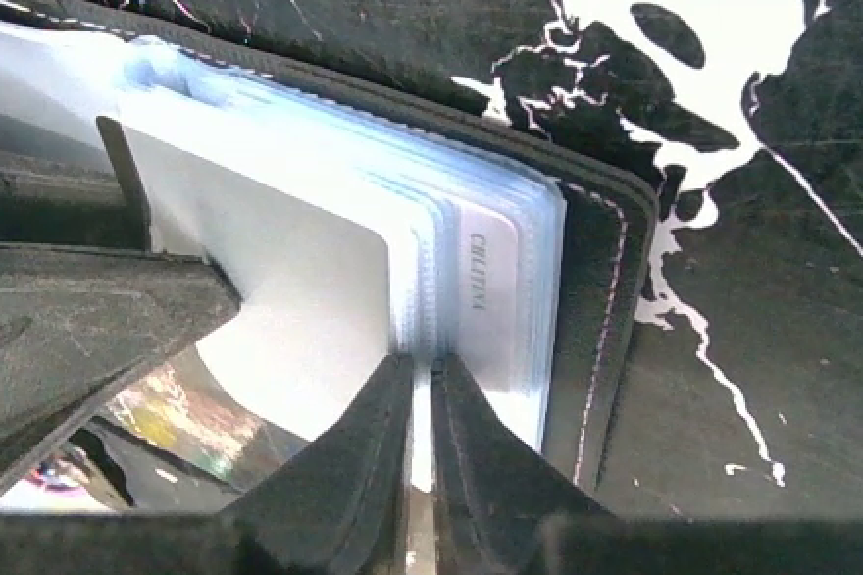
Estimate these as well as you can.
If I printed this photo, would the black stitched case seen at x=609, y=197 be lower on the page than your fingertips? No.
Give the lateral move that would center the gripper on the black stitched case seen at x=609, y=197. Right by 1.0 in.
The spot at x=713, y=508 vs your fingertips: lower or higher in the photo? Lower.
